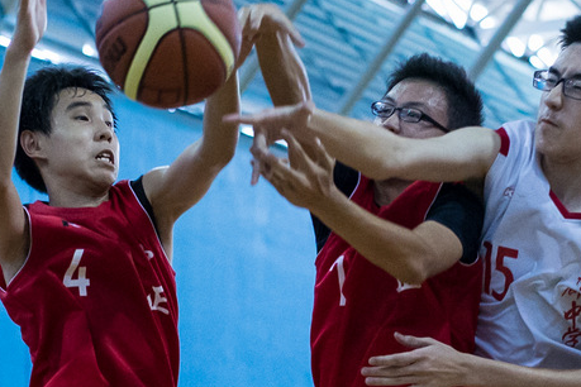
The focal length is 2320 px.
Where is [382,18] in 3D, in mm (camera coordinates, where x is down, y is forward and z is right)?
(-1418, 18802, 747)

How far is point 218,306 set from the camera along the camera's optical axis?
15156mm

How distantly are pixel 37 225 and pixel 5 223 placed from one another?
21 centimetres

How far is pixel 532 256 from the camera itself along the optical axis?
20.4ft

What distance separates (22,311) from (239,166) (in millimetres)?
9312

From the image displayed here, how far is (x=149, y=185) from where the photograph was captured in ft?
22.9

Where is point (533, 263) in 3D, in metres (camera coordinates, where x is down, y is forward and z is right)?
(0.19, 6.19, 0.65)

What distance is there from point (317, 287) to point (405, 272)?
1018mm

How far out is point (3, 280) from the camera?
262 inches

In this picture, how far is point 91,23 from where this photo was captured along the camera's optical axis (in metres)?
14.0

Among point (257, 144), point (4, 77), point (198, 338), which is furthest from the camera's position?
point (198, 338)

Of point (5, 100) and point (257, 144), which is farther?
point (5, 100)

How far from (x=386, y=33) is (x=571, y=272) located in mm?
12309

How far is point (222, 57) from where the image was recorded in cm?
579

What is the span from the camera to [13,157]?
6.14 meters

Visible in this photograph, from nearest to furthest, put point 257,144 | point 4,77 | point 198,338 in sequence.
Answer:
point 257,144
point 4,77
point 198,338

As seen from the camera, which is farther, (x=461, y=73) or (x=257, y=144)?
(x=461, y=73)

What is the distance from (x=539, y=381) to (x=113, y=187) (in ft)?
5.58

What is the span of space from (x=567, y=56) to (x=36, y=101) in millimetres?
1650

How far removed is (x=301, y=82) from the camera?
6.09 meters

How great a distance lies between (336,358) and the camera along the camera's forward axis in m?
6.23

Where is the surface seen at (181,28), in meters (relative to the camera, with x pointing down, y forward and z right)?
(-0.41, 5.75, -0.27)
